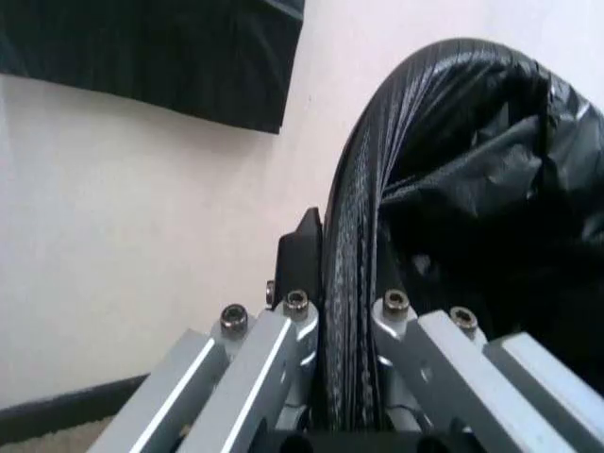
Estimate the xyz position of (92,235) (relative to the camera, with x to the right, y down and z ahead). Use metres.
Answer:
(-0.269, 0.005, 0.390)

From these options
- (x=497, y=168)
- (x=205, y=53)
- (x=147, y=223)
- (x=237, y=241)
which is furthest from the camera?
(x=237, y=241)

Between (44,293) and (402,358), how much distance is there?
473 millimetres

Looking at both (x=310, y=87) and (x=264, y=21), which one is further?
(x=310, y=87)

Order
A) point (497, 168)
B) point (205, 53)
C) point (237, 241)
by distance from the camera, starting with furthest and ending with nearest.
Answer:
point (237, 241) > point (205, 53) > point (497, 168)

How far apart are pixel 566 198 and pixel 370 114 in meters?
0.126

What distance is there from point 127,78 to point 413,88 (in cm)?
31.7

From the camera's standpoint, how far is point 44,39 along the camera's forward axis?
283 mm

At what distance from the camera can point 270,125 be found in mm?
421

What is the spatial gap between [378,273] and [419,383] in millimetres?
30

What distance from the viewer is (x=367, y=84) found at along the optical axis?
0.514 m

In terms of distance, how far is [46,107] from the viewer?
0.320 metres

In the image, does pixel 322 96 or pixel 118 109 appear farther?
pixel 322 96

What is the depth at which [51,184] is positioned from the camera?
348 mm

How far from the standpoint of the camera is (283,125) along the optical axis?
0.465 metres

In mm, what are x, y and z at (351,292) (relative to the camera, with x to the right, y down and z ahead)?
(16, 15, 95)

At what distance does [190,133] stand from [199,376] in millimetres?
372

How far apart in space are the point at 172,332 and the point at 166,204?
0.179 metres

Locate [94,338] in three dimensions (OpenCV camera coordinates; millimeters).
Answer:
(-304, 120, 443)

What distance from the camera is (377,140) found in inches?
4.40

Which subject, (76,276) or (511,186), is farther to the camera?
(76,276)

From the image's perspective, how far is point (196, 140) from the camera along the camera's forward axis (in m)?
0.410

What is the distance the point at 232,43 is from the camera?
0.359 m
